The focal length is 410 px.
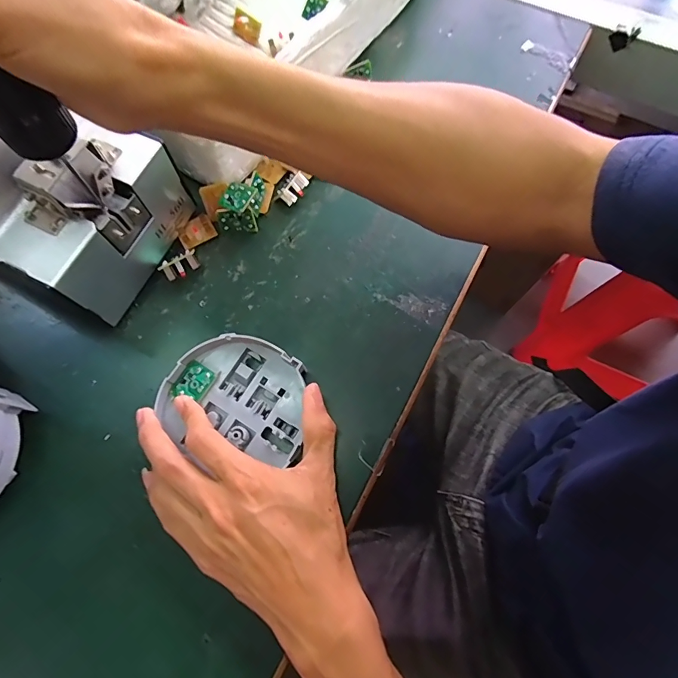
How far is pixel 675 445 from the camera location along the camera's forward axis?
0.26 metres

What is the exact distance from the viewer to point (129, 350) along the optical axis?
12.76 inches

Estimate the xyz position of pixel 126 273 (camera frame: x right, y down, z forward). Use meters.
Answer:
(-0.163, -0.051, 0.319)

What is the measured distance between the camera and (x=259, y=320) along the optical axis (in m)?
0.33

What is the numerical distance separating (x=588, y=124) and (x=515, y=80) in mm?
399

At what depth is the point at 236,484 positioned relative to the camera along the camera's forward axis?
0.801ft

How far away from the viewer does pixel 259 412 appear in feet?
0.96

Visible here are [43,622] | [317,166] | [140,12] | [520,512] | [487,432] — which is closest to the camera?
[140,12]

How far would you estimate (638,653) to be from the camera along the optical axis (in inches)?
9.85

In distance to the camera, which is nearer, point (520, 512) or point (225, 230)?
point (225, 230)

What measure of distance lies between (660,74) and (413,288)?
368 mm

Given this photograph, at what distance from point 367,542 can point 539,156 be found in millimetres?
465

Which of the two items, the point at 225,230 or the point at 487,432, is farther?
the point at 487,432

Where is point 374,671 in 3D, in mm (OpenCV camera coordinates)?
(20, 186, 231)

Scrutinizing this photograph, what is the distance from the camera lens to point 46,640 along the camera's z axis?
0.867ft

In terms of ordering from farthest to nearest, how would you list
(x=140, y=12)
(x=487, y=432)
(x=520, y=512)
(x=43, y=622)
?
(x=487, y=432)
(x=520, y=512)
(x=43, y=622)
(x=140, y=12)

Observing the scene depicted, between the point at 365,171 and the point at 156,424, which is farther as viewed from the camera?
the point at 156,424

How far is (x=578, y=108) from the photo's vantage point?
2.230ft

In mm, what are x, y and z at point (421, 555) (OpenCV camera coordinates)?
(93, 244, 467)

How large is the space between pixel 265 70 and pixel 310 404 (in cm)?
18.6

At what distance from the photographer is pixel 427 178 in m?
0.23

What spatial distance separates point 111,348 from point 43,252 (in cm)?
8.9

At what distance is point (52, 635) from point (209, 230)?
304 millimetres
